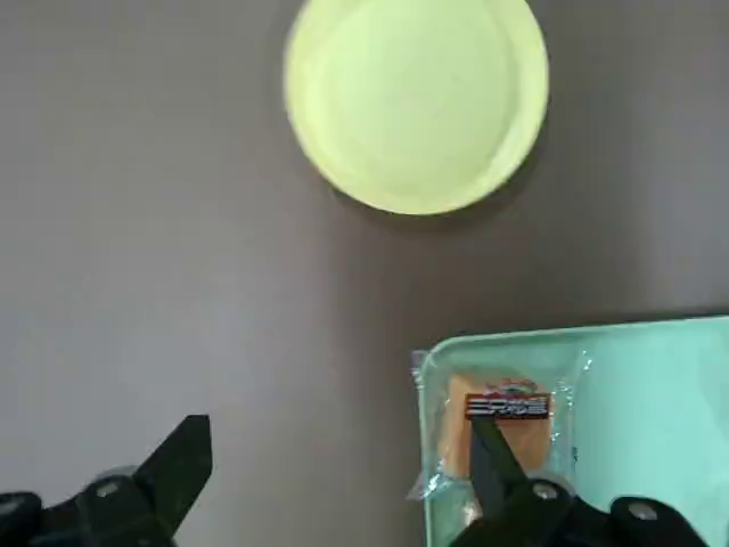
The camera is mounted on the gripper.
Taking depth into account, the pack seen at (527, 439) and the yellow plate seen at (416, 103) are 10.2 inches apart.
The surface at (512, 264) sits 13.7 inches from the camera.
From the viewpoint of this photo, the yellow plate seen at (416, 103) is 12.9 inches away.
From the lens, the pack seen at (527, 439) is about 12.4 inches away.
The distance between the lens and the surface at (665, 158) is 13.5 inches.
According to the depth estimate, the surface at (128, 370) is 13.6 inches from the camera.
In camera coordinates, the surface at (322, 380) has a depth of 13.9 inches.
